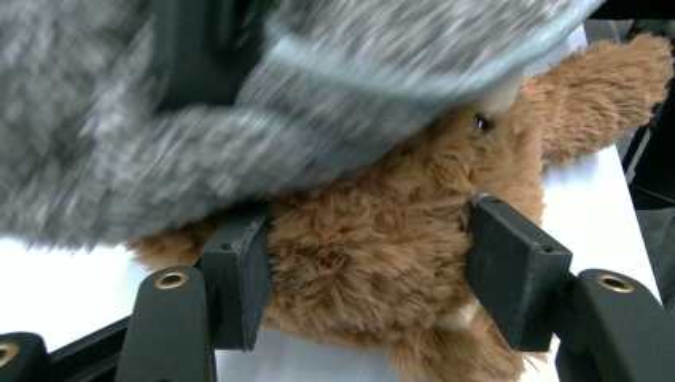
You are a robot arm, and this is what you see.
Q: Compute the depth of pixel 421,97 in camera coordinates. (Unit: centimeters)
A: Measured from the camera, pixel 421,97 is 7.7 centimeters away.
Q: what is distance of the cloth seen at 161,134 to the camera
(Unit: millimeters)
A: The cloth seen at 161,134 has a depth from the camera of 84 millimeters.
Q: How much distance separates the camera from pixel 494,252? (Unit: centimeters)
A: Along the camera's viewing axis, pixel 494,252 is 8.1 centimeters out.
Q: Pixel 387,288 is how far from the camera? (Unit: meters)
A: The estimated depth of pixel 387,288 from the camera is 0.089 meters.
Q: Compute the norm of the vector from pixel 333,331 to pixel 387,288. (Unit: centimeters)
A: Pixel 387,288 lies at a distance from pixel 333,331 of about 2.3 centimeters.
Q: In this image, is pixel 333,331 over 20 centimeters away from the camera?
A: no
